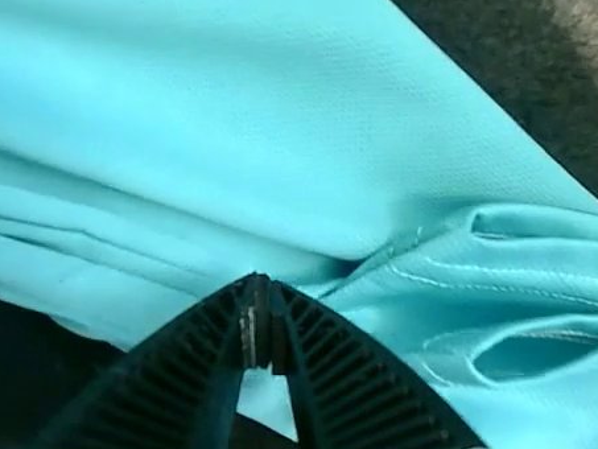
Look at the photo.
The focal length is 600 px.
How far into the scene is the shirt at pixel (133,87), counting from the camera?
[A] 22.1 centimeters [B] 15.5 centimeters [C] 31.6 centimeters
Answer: B
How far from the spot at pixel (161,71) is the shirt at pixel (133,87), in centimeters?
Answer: 0.8 centimeters.
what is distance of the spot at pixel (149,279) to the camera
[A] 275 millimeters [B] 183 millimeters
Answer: B
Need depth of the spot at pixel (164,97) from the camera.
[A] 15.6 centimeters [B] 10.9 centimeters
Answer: A
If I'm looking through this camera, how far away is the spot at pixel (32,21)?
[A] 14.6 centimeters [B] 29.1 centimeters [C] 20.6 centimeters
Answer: A
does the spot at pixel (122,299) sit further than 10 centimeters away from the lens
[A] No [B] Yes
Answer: B
